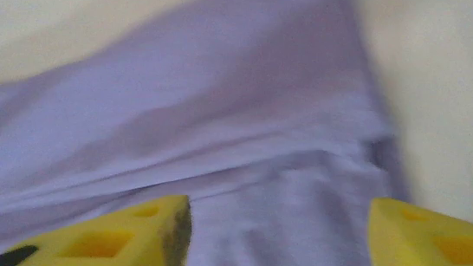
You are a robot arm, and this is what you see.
- fingertips to the purple cloth at pixel (260,142) along approach axis: 98 millimeters
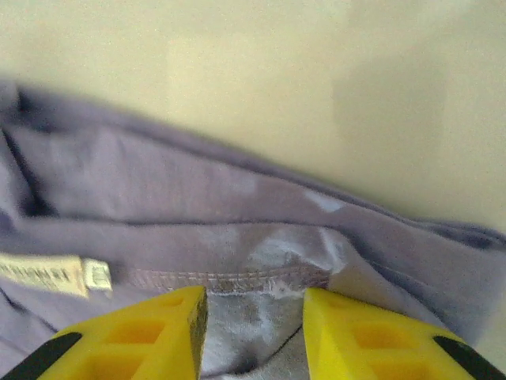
- fingertips to the rumpled stitched hem at pixel (238,279) along approach axis: 7 millimeters
